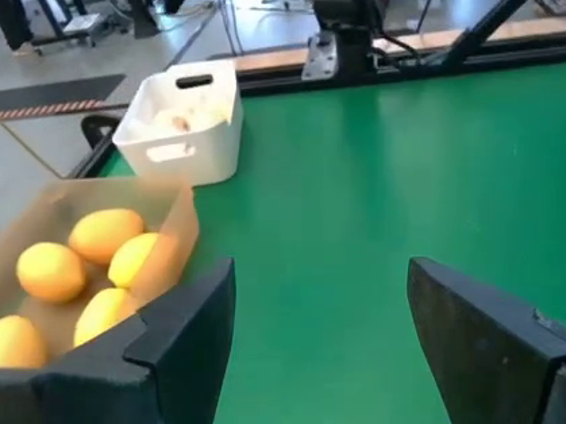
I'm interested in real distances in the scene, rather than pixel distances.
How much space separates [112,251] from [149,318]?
1.307 feet

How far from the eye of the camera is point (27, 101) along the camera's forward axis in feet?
11.284

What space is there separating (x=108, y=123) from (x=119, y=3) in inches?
174.52

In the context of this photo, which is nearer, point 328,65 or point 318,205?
point 318,205

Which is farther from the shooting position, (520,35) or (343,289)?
(520,35)

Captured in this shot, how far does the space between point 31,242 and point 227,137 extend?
9.77 inches

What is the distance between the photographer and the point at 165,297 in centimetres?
8.2

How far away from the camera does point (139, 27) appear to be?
4210 millimetres

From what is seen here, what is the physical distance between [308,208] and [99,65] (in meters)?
3.851

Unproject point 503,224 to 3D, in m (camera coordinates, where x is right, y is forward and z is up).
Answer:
(0.207, 0.411, -0.012)

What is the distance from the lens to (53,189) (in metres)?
0.505

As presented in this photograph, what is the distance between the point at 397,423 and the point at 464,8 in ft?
10.640

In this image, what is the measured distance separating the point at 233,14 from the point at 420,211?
3.922 metres

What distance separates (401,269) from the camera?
0.397 m

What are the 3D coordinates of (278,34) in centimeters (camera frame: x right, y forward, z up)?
(-3.2, 338.8, 138.1)

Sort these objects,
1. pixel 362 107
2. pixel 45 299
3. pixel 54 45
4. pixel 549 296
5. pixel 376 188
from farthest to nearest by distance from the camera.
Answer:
pixel 54 45
pixel 362 107
pixel 376 188
pixel 45 299
pixel 549 296

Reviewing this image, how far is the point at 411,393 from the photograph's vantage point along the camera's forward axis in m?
0.312

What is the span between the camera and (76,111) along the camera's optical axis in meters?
3.119

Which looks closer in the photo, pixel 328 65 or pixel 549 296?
pixel 549 296

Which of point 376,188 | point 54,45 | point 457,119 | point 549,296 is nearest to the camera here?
point 549,296

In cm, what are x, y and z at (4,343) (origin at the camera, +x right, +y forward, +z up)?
(-22.6, 35.3, -10.7)

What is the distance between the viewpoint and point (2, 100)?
3.585 metres

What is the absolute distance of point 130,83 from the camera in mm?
3322
